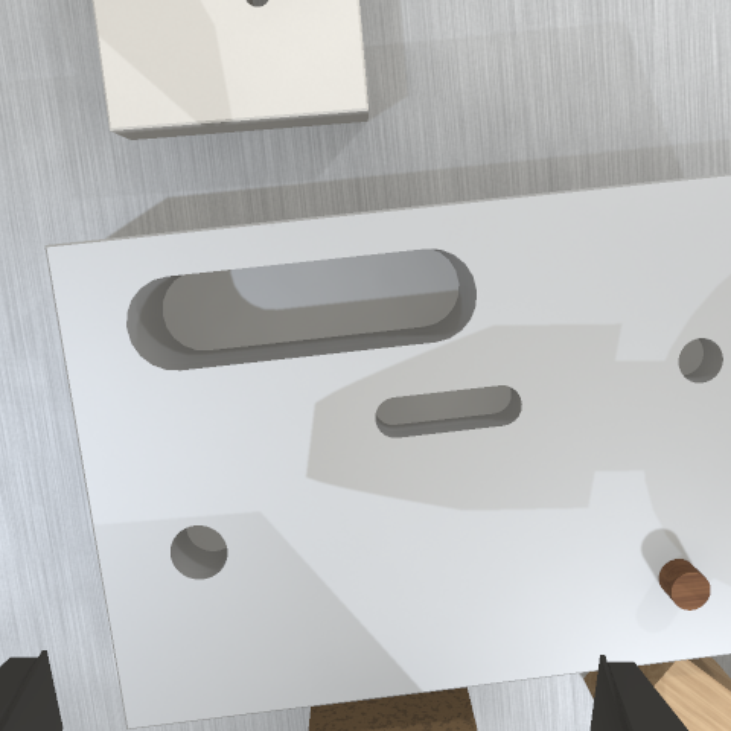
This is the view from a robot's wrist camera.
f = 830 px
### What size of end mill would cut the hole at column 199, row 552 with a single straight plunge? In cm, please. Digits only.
1.2

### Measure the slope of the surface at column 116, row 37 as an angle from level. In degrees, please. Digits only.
0

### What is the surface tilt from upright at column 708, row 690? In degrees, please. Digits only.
90

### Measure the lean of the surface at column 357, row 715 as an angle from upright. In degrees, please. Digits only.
0

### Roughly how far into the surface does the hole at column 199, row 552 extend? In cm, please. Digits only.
1.7

